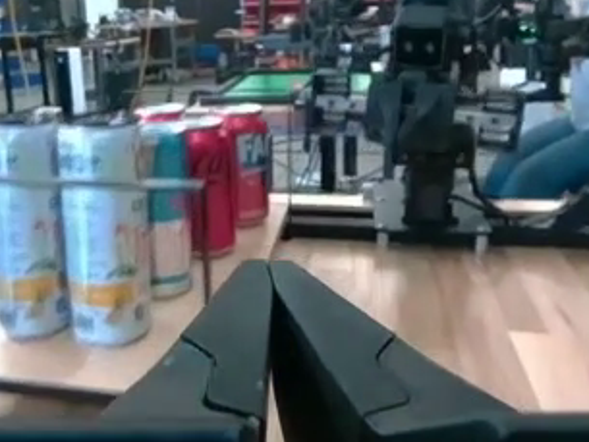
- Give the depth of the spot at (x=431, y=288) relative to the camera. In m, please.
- 0.633 m.
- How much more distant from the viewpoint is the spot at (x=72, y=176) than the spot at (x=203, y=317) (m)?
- 0.309 m.
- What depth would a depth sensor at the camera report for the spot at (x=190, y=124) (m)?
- 0.547 m.
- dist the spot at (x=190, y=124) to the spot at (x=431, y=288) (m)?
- 0.282 m.
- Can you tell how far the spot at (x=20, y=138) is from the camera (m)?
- 0.384 m.
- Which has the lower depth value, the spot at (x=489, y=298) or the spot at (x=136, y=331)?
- The spot at (x=136, y=331).
